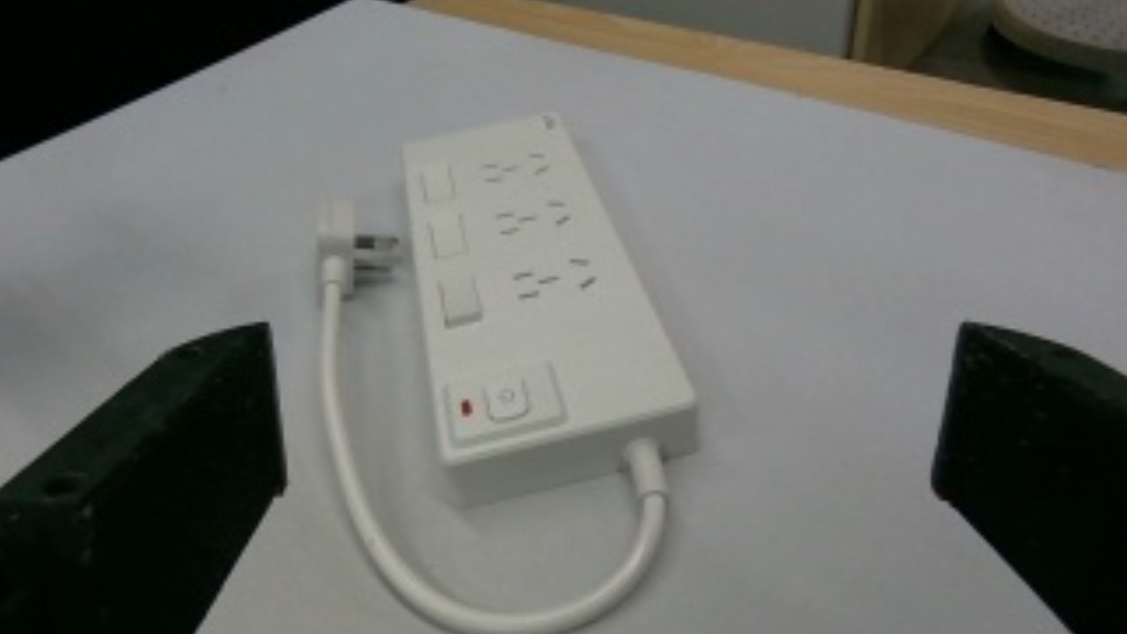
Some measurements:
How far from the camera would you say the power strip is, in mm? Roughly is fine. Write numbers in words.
two hundred fifty-eight millimetres
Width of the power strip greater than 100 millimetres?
no
